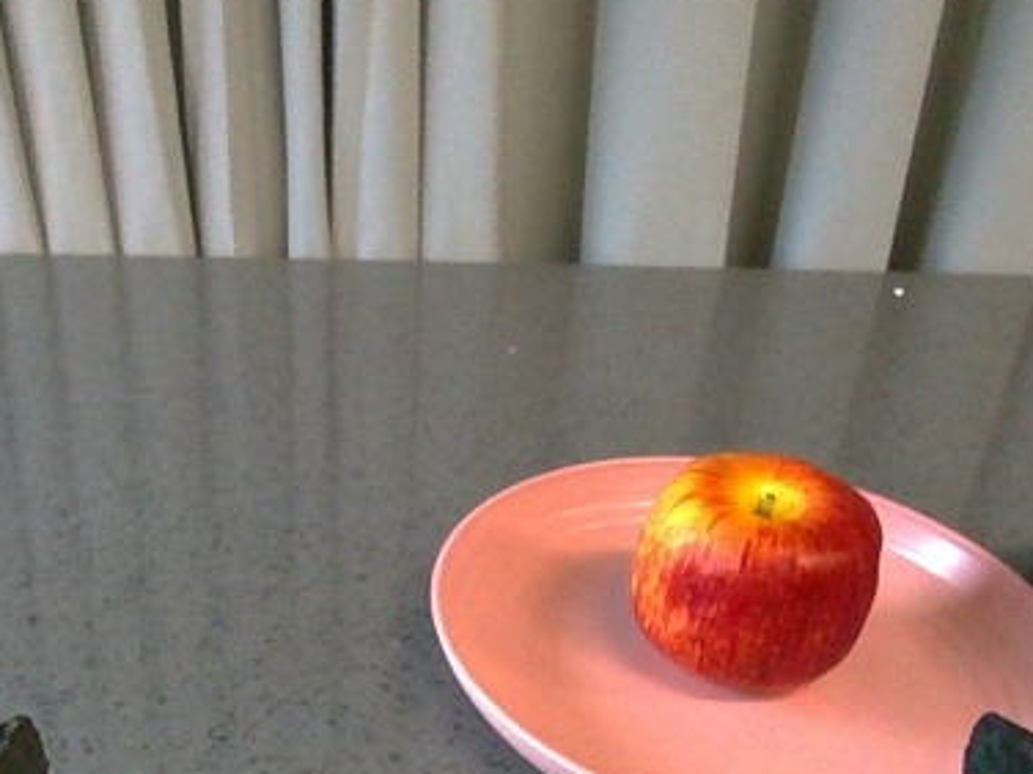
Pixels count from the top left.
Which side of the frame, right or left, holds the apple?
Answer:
right
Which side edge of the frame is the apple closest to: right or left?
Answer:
right
